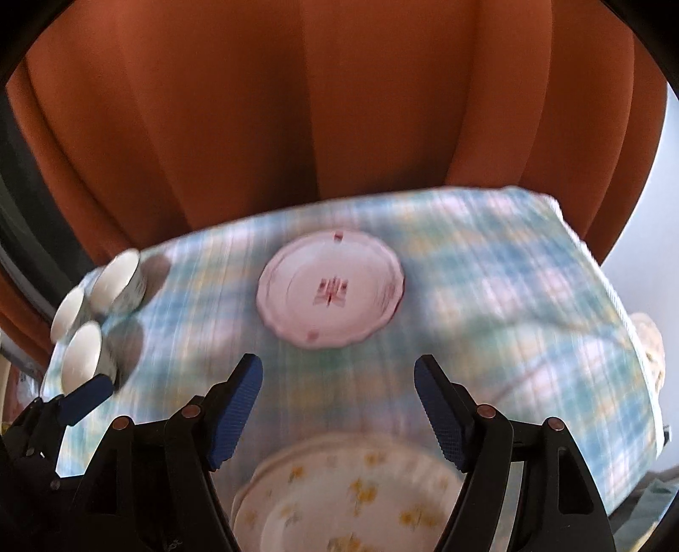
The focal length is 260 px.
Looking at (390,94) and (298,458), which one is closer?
(298,458)

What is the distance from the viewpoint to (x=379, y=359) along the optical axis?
27.4cm

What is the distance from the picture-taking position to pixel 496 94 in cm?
25.6

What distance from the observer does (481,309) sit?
0.957 feet

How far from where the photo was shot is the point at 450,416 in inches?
2.95

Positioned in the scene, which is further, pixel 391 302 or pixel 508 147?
pixel 508 147

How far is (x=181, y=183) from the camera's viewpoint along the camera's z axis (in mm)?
367

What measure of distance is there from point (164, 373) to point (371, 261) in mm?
317

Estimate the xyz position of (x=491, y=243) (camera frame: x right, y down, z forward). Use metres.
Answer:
(0.243, -0.076, 0.357)

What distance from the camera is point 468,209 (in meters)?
0.40

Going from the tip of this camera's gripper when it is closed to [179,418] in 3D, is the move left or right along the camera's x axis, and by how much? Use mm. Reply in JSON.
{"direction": "left", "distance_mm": 54}

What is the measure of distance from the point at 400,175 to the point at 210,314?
0.38 meters

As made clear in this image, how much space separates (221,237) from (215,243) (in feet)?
0.05

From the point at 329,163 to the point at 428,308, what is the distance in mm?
260

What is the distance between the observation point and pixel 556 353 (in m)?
0.23

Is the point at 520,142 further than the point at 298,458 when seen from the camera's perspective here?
Yes

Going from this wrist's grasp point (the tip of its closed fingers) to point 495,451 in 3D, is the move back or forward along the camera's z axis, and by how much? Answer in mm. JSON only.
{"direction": "back", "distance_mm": 76}

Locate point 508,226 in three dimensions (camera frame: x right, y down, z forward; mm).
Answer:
(298, -114, 377)

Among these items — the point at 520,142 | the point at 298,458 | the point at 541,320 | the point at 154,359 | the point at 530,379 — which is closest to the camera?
the point at 298,458

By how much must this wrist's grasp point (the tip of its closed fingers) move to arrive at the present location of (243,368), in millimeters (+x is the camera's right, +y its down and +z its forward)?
(-40, -5, -29)

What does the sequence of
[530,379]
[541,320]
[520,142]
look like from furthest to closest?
1. [520,142]
2. [541,320]
3. [530,379]

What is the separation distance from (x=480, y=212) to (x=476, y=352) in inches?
10.52

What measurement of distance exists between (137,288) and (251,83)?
346mm

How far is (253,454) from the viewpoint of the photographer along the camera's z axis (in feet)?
0.73

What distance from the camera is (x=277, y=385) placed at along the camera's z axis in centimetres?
26.8

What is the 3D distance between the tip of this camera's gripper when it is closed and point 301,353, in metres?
0.17

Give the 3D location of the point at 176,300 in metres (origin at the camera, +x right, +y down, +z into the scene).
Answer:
(-0.255, 0.015, 0.358)
